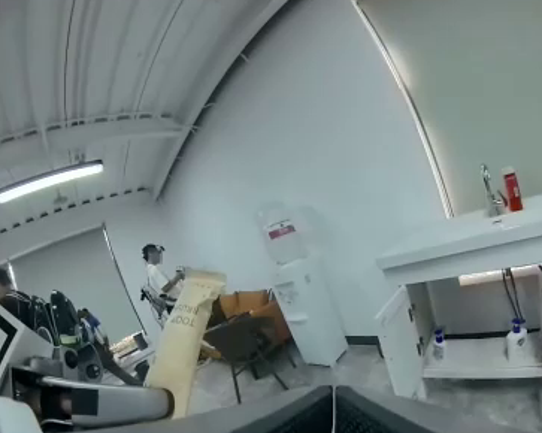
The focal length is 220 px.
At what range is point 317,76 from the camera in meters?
1.51

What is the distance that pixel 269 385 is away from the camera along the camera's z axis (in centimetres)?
145.6

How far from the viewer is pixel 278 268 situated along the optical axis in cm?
160.7

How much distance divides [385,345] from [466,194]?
101.2 centimetres

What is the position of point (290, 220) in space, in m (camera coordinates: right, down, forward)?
(0.139, 0.026, 1.699)

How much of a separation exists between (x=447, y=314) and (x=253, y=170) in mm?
1872

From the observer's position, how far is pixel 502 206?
2.374ft

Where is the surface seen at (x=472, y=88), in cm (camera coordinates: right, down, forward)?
(102.4, -79.6, 91.7)

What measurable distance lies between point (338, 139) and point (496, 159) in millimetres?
955

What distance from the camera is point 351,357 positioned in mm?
1385

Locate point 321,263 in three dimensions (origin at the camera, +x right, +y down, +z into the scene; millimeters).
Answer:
(375, 350, 1660)

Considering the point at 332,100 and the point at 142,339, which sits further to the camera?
the point at 142,339

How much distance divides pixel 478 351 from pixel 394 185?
1.00 metres

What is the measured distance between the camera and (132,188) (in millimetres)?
3667

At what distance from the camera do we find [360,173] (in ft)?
4.45

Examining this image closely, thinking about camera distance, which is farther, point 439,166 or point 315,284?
point 315,284

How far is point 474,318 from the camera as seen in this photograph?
0.85m

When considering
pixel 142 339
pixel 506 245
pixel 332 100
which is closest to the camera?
pixel 506 245

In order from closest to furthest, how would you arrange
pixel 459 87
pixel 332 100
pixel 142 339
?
pixel 459 87 → pixel 332 100 → pixel 142 339

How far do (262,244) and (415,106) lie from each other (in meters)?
1.62

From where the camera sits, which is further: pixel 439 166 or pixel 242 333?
pixel 242 333

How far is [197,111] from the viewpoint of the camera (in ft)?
8.03

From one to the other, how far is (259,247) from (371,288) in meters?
1.13
